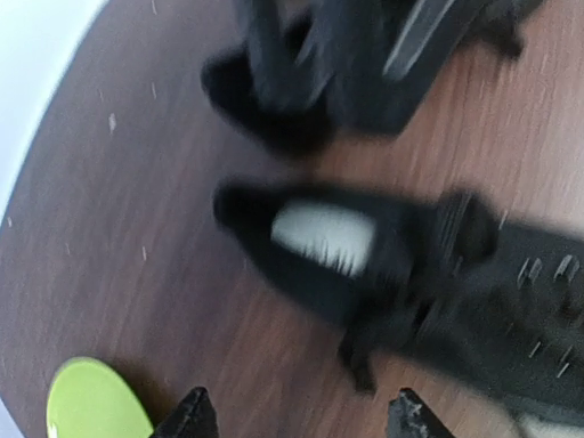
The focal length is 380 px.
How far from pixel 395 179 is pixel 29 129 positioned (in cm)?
46.9

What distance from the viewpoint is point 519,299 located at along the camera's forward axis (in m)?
0.13

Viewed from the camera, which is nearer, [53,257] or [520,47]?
[520,47]

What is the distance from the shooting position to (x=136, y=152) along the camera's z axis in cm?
30.5

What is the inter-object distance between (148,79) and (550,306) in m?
0.35

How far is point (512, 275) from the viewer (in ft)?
0.43

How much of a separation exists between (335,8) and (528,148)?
0.17 metres

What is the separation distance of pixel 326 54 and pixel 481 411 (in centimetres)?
18.3

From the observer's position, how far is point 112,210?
11.91 inches

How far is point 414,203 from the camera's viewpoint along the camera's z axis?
15.1 centimetres

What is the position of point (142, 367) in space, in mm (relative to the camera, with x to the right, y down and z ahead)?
(-111, 110, 255)

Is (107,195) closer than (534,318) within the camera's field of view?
No

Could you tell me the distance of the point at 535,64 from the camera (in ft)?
0.61

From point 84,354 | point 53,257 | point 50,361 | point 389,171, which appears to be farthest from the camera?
point 53,257

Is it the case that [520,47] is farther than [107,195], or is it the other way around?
[107,195]

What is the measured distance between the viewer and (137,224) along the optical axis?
0.28 meters

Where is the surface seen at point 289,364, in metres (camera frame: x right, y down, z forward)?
(-0.002, 0.084, 0.211)

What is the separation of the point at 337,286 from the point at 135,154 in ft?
0.73

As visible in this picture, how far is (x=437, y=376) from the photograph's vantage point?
177 millimetres

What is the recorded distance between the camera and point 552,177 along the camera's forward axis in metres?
0.17

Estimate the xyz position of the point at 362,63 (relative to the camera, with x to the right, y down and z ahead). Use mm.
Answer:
(14, -30, 69)

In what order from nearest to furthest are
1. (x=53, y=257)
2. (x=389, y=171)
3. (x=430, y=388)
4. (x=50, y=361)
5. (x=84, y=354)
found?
(x=430, y=388) < (x=389, y=171) < (x=84, y=354) < (x=50, y=361) < (x=53, y=257)

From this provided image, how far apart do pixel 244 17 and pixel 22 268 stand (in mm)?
403
